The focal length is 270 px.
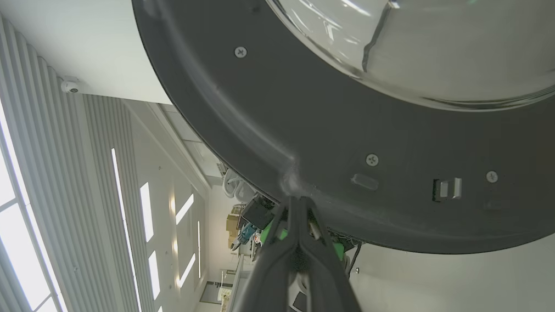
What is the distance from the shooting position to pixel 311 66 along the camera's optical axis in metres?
0.155

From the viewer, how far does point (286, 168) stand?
0.436ft

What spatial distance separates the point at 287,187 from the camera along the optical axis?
12.9 centimetres

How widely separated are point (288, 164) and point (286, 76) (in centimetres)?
5.4

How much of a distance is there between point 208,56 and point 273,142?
5.8cm

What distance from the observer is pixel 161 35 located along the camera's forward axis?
141mm

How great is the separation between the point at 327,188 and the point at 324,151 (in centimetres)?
1.9

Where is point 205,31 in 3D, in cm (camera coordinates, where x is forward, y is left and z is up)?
(14.9, 3.9, 6.7)

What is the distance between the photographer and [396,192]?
0.440 feet

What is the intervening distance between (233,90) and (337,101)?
0.057m

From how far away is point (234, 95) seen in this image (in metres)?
0.142

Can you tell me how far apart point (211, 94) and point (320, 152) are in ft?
0.204

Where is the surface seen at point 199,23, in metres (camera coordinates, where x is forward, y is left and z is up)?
(0.149, 0.042, 0.072)

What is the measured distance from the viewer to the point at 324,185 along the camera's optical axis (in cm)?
13.2

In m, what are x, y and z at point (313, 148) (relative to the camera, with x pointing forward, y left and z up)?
(0.137, -0.018, 0.004)

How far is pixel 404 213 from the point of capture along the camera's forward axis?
0.131 m

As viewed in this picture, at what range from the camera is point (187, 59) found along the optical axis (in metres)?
0.141
